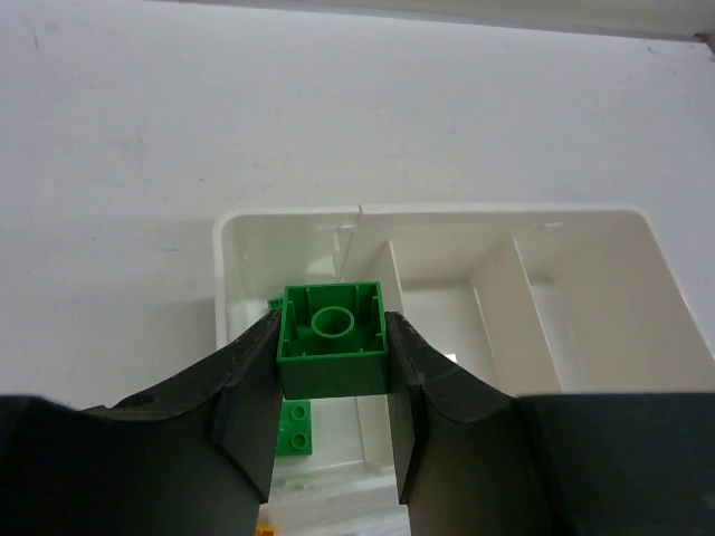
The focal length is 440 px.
How far am I from the green square brick, measured at the fingertips?

1.1 in away.

